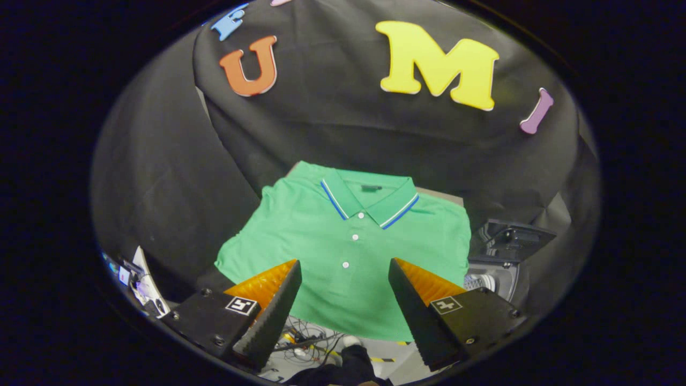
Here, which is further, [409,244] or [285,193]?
[285,193]

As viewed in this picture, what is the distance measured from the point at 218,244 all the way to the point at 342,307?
3.817 feet

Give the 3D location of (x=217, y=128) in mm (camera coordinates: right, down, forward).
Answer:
(-745, -433, 695)

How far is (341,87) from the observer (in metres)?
0.480

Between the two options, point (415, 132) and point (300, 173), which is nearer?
point (300, 173)

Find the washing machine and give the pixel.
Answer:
[496, 273]

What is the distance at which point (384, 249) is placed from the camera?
0.726 ft

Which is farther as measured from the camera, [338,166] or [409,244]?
[338,166]

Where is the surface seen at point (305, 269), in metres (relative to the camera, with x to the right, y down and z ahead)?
(-0.057, 0.115, 0.207)

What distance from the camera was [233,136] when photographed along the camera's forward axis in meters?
0.787

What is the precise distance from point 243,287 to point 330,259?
5.71 inches

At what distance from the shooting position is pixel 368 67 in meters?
0.388

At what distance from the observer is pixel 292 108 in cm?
60.3

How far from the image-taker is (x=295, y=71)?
17.18 inches

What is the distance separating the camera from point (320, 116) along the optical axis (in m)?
0.614

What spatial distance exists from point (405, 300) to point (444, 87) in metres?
0.610

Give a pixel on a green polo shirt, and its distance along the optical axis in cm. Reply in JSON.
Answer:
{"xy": [348, 252], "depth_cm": 22.2}

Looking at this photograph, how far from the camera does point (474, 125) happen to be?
1.474 feet

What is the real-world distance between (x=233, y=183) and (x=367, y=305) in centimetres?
104.1
